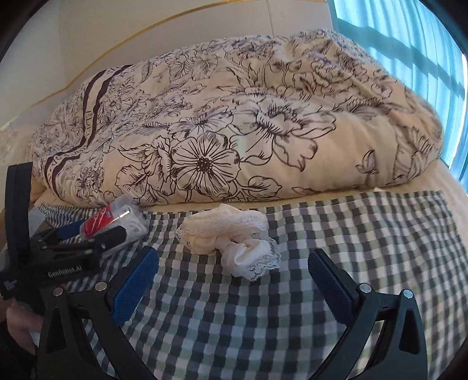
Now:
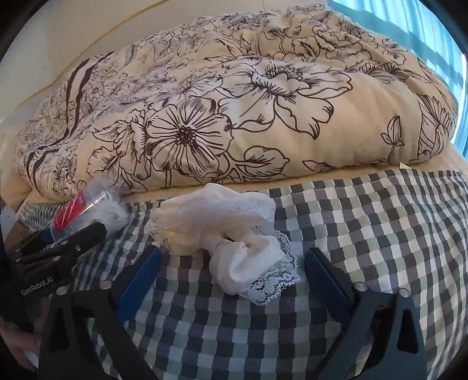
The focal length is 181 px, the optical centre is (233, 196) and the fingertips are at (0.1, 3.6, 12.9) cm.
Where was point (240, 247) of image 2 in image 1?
[241, 246]
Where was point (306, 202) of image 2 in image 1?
[292, 216]
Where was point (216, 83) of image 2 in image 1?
[227, 119]
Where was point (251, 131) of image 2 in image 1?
[254, 165]
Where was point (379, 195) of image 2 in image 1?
[352, 212]
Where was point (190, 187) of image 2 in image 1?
[204, 203]
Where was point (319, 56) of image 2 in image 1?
[315, 92]
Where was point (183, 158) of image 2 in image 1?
[202, 182]
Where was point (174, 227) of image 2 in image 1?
[197, 234]
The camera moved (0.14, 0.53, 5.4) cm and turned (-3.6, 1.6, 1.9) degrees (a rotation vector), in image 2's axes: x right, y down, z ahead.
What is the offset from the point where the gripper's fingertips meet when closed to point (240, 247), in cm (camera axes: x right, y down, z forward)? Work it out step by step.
Match in image 1: (241, 246)
Lens distortion: small
With the camera's turn undone = (241, 246) rotated by (3.6, -1.6, -1.9) degrees = (237, 234)
Disparity in y = 234 - 247 = -13 px
Pixels from centre = 234 - 196 = 38 px
Depth = (focal length · move down - pixels from centre · move ahead) / disparity = (181 · 0.53 - 38 · 5.4) / (-13) = (95.93 - 205.2) / (-13) = -109.27 / (-13) = 8.4 cm
Right of the camera = (x - centre x) · depth / focal length = (240 - 233) · 8.4 / 181 = 0.3 cm
Down from the camera = (y - centre y) · depth / focal length = (247 - 196) · 8.4 / 181 = 2.4 cm
From the fingertips = (right, down, depth) - fingertips = (0.3, 2.4, 8.4) - (0.1, 3.6, 12.9) = (0.2, -1.2, -4.5) cm
Would closing now pinch that exact spot? no
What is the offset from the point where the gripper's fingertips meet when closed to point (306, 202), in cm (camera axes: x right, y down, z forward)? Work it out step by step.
Match in image 1: (292, 216)
Lens distortion: too large to triangulate
Estimated depth ≈ 13.0 cm
Right of the camera ≈ 5.5 cm
Down from the camera ≈ 0.5 cm
From the fingertips = (right, down, depth) - fingertips = (5.5, 0.5, 13.0) - (0.1, 3.6, 12.9) = (5.4, -3.1, 0.1) cm
Would closing now pinch that exact spot? no
